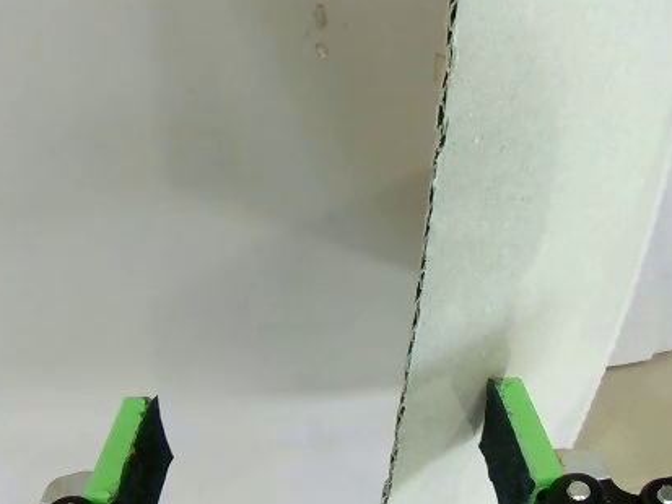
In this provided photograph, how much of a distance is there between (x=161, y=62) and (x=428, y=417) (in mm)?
172

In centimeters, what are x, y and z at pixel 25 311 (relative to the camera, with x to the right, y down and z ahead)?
(-15.6, 3.1, 26.9)

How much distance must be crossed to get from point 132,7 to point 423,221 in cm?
16.4

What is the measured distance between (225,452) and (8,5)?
0.272 meters

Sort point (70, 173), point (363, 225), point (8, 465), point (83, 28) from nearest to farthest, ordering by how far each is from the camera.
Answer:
point (83, 28), point (70, 173), point (363, 225), point (8, 465)

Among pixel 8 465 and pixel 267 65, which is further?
pixel 8 465

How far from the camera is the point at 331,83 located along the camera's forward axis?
0.793 feet

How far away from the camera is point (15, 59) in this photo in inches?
8.26

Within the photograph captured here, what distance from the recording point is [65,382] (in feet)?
0.968

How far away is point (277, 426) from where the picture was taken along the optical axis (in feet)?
1.101

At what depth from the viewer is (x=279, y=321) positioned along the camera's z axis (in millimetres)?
297

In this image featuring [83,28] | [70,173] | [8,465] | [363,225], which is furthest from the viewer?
[8,465]

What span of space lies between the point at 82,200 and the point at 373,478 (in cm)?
25.8

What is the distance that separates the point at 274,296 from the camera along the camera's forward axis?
289mm

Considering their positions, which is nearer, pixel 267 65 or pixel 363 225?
pixel 267 65

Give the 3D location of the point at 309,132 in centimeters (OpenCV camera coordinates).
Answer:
(-1.1, -5.1, 25.1)

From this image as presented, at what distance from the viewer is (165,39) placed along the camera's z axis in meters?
0.220

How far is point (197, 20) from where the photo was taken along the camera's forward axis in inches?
8.59

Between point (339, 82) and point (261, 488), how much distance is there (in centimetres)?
26.1

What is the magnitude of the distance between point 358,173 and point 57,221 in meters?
0.140

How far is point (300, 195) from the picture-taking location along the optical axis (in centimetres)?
26.5

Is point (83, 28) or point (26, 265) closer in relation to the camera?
point (83, 28)

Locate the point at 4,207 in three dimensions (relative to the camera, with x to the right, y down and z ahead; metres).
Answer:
(-0.151, -0.020, 0.240)
